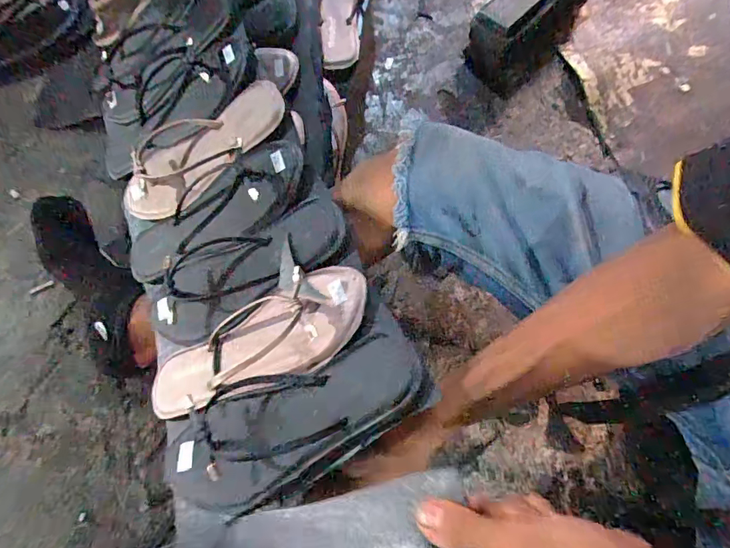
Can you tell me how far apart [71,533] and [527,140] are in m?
0.79

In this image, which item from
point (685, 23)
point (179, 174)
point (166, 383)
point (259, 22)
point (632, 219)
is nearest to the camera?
point (632, 219)

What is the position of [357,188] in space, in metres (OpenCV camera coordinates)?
(-0.007, -0.089, 0.466)

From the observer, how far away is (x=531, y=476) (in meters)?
0.54

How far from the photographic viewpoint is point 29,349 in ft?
1.94

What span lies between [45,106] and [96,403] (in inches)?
16.97

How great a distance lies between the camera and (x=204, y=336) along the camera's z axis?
1.551ft

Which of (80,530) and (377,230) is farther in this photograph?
(80,530)

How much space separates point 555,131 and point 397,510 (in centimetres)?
59.3

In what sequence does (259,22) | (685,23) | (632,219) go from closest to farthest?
(632,219), (259,22), (685,23)

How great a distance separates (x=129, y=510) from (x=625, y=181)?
0.66 m

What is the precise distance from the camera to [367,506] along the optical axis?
1.004ft

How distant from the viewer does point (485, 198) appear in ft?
1.34

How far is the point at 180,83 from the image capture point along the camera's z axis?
1.775 ft

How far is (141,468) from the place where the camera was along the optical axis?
557mm

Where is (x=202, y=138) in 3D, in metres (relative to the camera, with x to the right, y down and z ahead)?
(-0.196, -0.163, 0.536)

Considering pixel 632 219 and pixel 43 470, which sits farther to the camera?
pixel 43 470

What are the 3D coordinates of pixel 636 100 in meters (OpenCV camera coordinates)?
(0.402, -0.257, 0.659)

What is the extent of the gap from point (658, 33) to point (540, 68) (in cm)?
18.7

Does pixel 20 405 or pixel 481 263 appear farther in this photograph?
pixel 20 405

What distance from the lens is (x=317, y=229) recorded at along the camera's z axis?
0.46 meters

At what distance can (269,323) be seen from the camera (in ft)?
1.45

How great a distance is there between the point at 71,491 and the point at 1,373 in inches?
7.13
